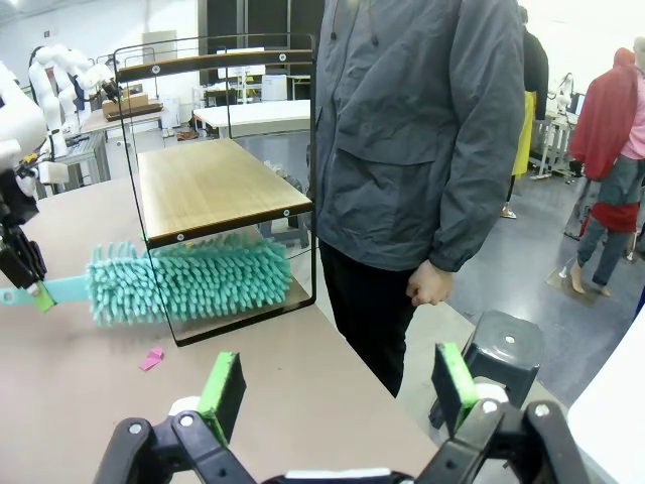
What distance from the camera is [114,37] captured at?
16.892 feet

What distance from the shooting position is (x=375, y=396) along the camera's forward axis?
0.391 meters

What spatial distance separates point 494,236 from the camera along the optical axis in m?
2.459

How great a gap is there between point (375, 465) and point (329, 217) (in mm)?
491

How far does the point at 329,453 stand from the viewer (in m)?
0.327

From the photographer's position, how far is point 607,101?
53.91 inches

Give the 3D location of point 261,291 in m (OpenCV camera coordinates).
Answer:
(-0.085, 0.057, 0.497)

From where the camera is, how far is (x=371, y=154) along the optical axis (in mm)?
576

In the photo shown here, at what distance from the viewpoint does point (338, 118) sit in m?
0.596

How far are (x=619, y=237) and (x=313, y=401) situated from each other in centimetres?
205.6

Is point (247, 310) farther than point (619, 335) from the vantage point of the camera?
No

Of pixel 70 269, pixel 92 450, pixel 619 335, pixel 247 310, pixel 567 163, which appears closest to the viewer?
pixel 92 450

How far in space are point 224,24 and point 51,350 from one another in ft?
26.560

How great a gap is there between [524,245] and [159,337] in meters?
2.525

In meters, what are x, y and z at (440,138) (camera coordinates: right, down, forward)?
(0.183, -0.174, 0.529)

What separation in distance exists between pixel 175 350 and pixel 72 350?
167 millimetres

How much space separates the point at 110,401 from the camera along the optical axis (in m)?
0.356

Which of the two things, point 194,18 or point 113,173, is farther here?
point 194,18

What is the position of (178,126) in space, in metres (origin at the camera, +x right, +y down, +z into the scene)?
(-2.528, -2.172, 5.794)

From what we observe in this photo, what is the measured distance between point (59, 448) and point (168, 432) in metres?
0.356

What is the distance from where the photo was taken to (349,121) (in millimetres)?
574

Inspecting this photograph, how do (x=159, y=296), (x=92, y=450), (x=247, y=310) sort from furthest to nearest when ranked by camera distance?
1. (x=247, y=310)
2. (x=159, y=296)
3. (x=92, y=450)
